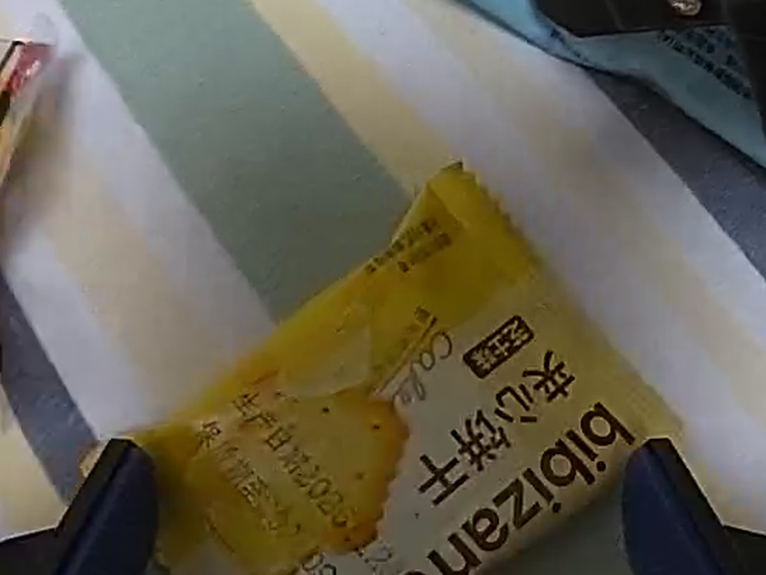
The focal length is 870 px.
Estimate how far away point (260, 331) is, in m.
0.126
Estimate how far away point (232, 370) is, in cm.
11.8
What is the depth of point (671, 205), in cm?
13.4
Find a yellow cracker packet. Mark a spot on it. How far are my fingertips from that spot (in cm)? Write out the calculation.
Where the fingertips would meet: pixel (379, 465), depth ~ 13.1 cm
Yellow cracker packet: pixel (435, 409), depth ~ 11.7 cm
Ahead = object depth - fingertip depth = 11.7 - 13.1 = -1.4 cm
Right of the fingertips ~ 0.8 cm
Down from the fingertips ~ -1.2 cm
Total distance = sqrt(ahead**2 + right**2 + down**2) = sqrt((-1.4)**2 + 0.8**2 + (-1.2)**2) = 2.0 cm
